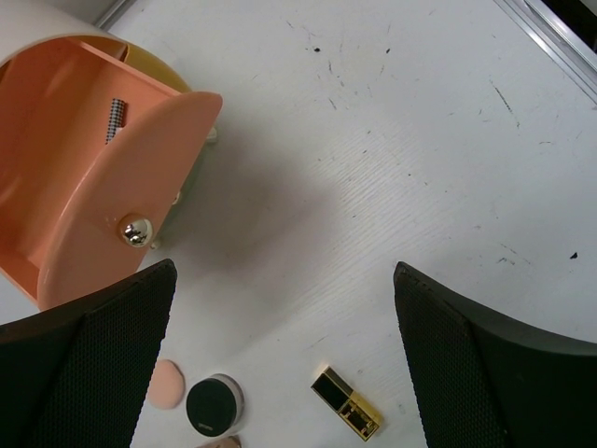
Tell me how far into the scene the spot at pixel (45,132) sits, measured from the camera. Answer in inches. 12.0 in.
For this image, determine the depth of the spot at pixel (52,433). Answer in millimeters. 78 mm.
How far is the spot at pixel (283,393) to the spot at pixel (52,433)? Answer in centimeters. 36.2 cm.
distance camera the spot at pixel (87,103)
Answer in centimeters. 29.8 cm.
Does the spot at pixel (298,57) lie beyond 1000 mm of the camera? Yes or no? No.
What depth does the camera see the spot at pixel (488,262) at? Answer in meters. 0.350 m.
